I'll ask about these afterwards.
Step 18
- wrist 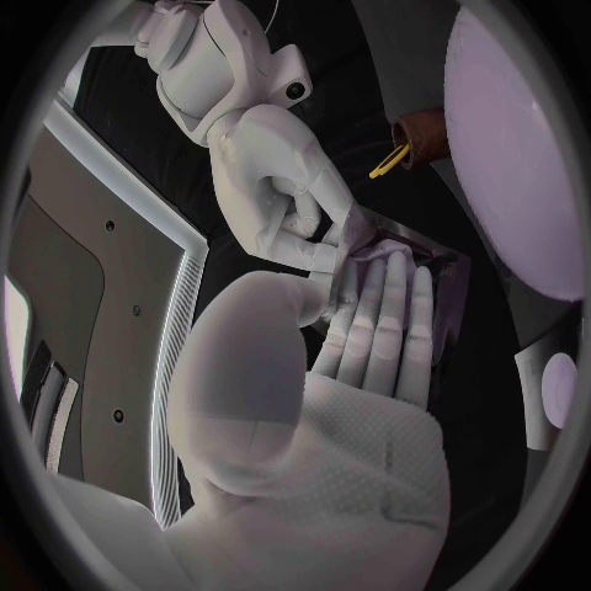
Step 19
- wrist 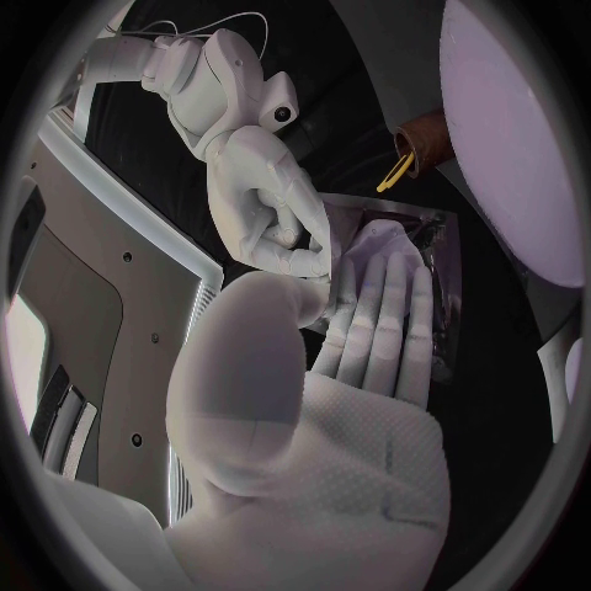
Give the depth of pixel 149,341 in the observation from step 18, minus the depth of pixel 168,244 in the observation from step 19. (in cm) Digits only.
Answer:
-25.3
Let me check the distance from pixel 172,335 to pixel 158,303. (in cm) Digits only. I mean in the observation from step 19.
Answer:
22.5
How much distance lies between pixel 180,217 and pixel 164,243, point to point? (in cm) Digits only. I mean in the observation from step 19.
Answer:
22.3
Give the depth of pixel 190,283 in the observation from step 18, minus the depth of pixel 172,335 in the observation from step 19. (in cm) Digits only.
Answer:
18.3
